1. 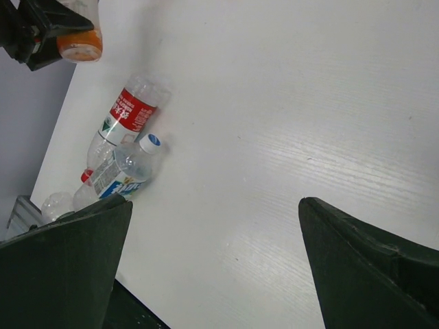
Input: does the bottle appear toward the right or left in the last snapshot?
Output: left
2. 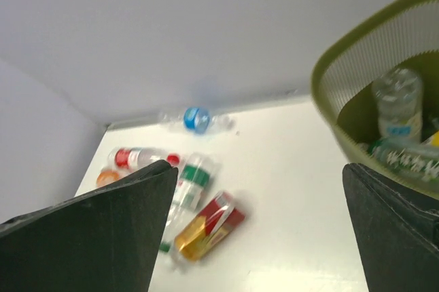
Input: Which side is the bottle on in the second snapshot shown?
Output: right
